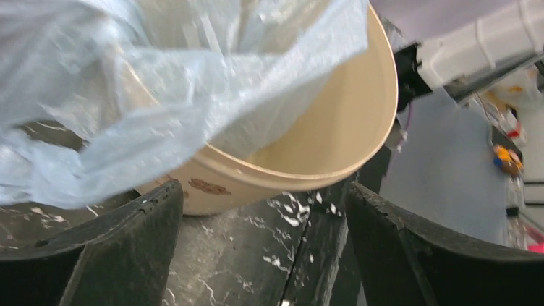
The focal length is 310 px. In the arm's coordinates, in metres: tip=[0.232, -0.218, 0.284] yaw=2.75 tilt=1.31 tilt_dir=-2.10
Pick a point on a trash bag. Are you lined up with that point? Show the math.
Trash bag: at (170, 62)
Spot straight below the gripper: (158, 241)
Gap right in the picture ≈ -0.048 m (as if seen from straight overhead; perspective puts the point's pixel right of the landing spot)
Gap up in the picture ≈ 0.061 m
Picture right, in the arm's axes = (cos(yaw), sin(yaw)) = (cos(2.75), sin(2.75)) = (-0.924, 0.382)
Picture up, in the arm's axes = (-sin(yaw), cos(yaw)) = (-0.382, -0.924)
Move = gap right * picture right + gap up * picture up = -0.048 * (-0.924, 0.382) + 0.061 * (-0.382, -0.924) = (0.021, -0.075) m
New position = tip + move = (0.232, -0.218) + (0.021, -0.075) = (0.253, -0.293) m
Distance to move = sqrt(0.021^2 + (-0.075)^2) = 0.078 m
Lined up (within 0.02 m)? 0.078 >= 0.02, so no
